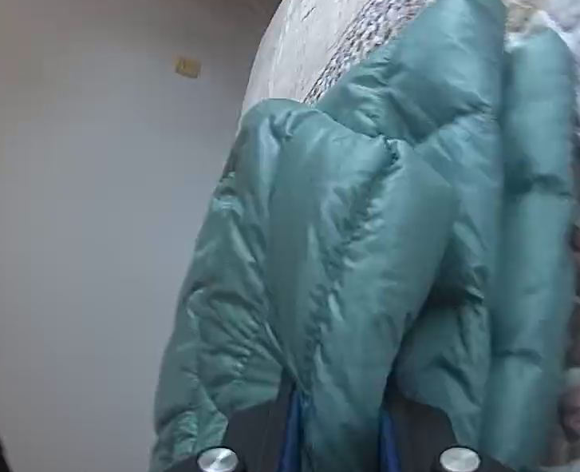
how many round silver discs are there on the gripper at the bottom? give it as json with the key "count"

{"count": 2}

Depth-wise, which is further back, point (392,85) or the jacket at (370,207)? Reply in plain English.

Point (392,85) sits farther back.

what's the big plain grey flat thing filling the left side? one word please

wall

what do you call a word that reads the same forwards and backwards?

a word like that is called a palindrome.

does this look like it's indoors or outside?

indoors, in a room

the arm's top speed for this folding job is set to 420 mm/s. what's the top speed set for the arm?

the arm's top speed is set to 420 mm/s.

